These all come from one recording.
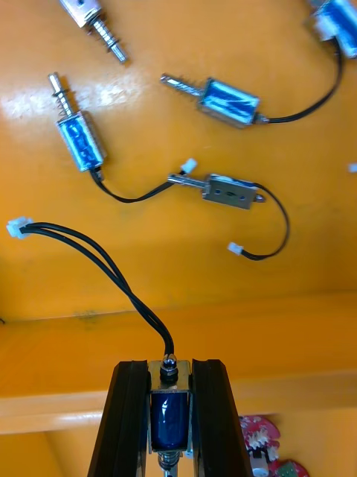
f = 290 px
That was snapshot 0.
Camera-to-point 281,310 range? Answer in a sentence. The camera is 8.1 inches from point 281,310.
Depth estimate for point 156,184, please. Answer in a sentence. It's roughly 7.3 inches from the lens.
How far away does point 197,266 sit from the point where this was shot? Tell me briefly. Around 8.2 inches.
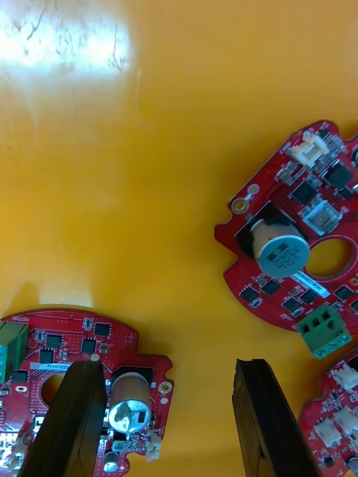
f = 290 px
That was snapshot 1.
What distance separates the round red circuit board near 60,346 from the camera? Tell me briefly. 4.6 inches.
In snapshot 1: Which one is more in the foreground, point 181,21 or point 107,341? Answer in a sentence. Pretty sure it's point 181,21.
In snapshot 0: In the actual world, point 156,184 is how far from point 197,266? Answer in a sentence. The distance is about 2.6 inches.
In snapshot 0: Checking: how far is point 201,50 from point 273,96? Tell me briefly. Around 1.9 inches, point to point.
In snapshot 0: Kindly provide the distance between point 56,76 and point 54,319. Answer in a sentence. The distance is about 6.7 inches.
